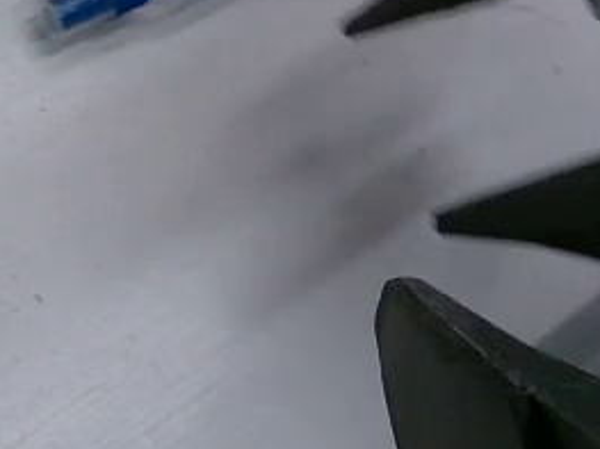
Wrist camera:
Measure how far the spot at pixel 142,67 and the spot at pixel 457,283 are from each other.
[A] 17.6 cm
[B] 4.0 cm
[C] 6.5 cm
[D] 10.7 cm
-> [A]
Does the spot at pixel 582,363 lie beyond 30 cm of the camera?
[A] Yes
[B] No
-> [A]
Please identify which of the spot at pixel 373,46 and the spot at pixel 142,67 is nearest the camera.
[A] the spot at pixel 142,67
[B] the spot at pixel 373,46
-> [A]
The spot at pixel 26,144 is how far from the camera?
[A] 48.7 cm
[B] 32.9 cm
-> [B]
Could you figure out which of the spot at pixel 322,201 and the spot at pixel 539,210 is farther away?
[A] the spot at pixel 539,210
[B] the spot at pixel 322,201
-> [B]
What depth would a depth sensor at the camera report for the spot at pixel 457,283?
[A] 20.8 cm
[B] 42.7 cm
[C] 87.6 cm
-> [B]
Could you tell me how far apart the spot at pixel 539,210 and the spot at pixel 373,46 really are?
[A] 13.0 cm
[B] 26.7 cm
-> [A]
